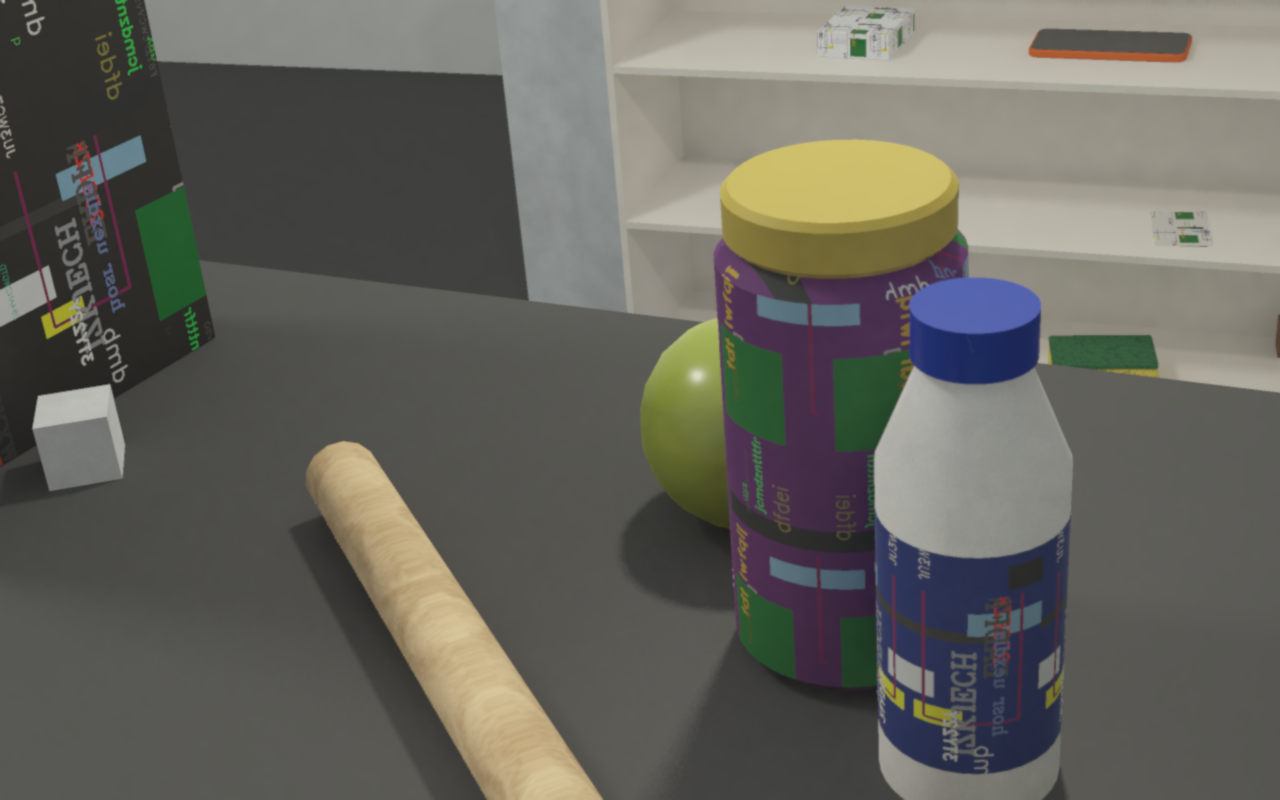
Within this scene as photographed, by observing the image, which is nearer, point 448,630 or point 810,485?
point 810,485

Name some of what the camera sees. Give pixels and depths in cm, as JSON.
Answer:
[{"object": "jar", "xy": [819, 382], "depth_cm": 45.3}, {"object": "bottle", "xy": [972, 553], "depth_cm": 41.7}]

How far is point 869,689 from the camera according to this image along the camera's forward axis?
0.50 m

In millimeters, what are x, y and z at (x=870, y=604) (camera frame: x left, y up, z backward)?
(-63, -55, -484)

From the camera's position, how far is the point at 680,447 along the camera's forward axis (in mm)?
552

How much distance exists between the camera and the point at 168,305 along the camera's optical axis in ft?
2.35

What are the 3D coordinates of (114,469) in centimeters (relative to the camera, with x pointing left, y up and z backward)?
(18.9, -2.5, -64.3)

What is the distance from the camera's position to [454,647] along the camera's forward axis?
49.5 centimetres

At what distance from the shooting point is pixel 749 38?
1.85 m

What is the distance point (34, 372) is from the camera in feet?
2.18

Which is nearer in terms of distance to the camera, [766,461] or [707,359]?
[766,461]

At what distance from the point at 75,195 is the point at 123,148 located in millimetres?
29

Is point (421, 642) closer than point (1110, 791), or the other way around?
point (1110, 791)

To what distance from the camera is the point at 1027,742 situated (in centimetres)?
44.7

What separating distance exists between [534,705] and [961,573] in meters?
0.12

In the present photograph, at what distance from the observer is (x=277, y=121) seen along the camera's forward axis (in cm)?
334.0

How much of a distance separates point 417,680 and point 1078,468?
0.23m

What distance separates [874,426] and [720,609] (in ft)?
0.36
